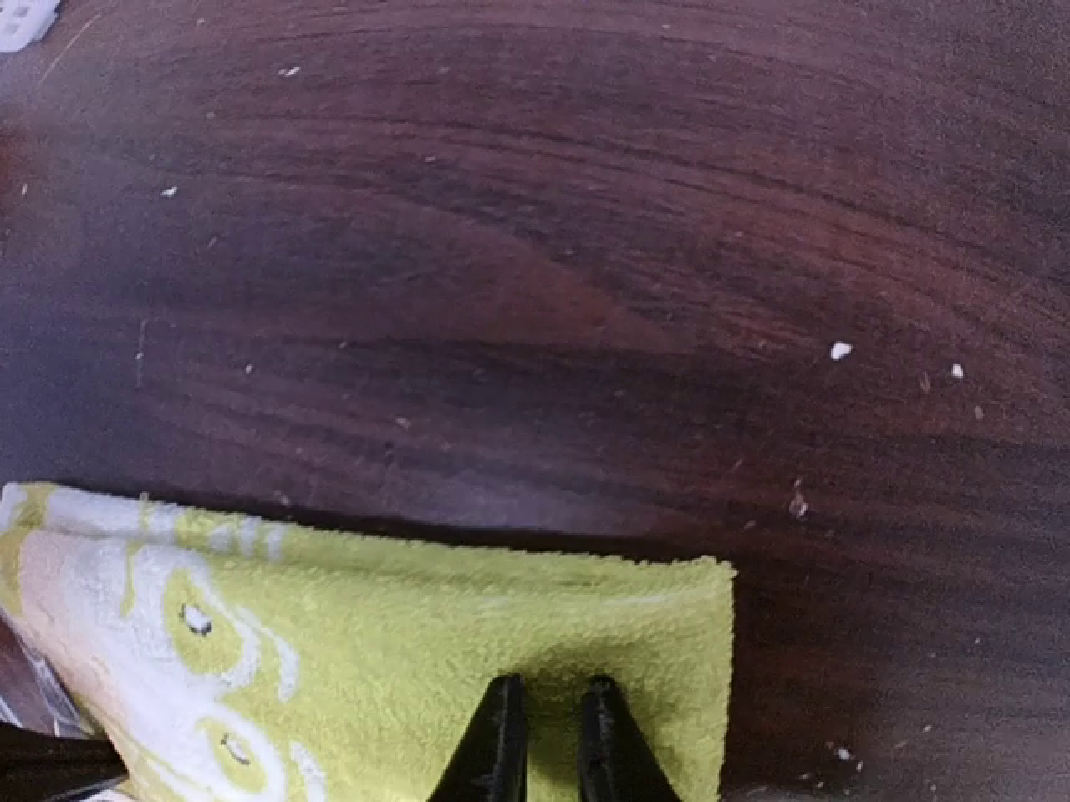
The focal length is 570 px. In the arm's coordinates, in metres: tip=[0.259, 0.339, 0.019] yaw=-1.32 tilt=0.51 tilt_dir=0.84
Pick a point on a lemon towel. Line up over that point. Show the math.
Lemon towel: pixel (420, 652)
Going straight down, the gripper lands at: (552, 700)
Offset right in the image ≈ -0.022 m
Offset up in the image ≈ 0.010 m
Image right, in the arm's axes = (cos(yaw), sin(yaw)) = (cos(-1.32), sin(-1.32)) = (0.248, -0.969)
Image up, in the arm's axes = (-sin(yaw), cos(yaw)) = (0.969, 0.248)
Move = offset right · image right + offset up · image up = -0.022 · (0.248, -0.969) + 0.010 · (0.969, 0.248) = (0.004, 0.024) m
New position = tip + move = (0.259, 0.339) + (0.004, 0.024) = (0.263, 0.363) m
Length of the move = √(0.004² + 0.024²) = 0.024 m
Lined up before moving (within 0.02 m)? 0.024 ≥ 0.02, so no
